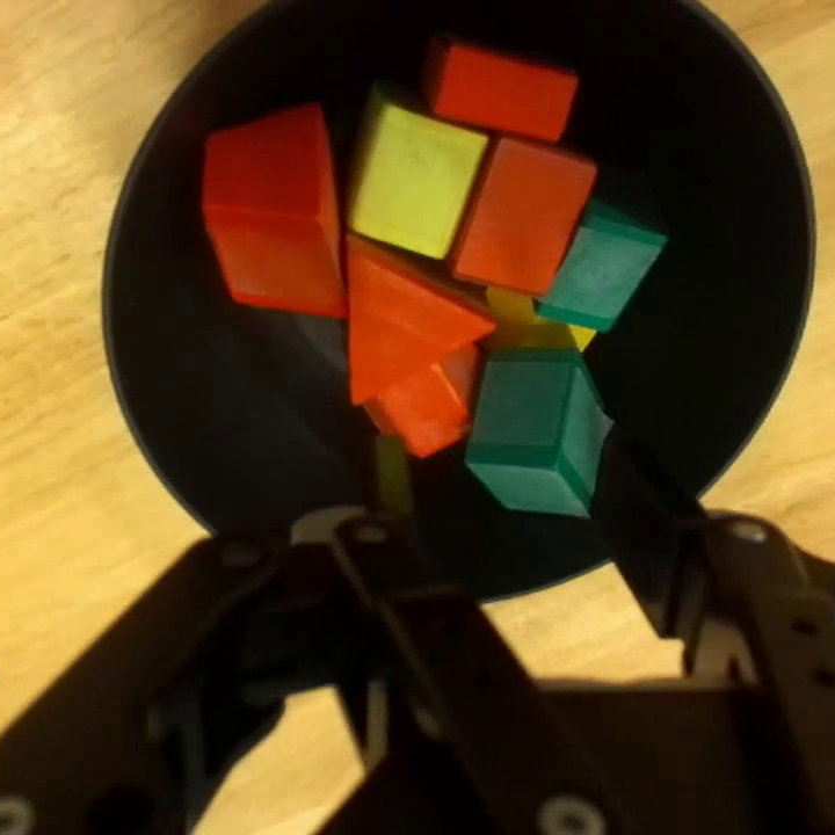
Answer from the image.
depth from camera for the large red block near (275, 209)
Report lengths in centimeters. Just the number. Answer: 20.2
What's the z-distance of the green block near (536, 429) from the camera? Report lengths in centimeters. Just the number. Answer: 22.4
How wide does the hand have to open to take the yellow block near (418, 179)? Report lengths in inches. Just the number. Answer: 1.1
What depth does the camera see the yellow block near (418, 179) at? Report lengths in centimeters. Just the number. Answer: 20.7
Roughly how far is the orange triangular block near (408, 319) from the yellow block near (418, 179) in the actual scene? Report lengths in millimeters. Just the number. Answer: 37
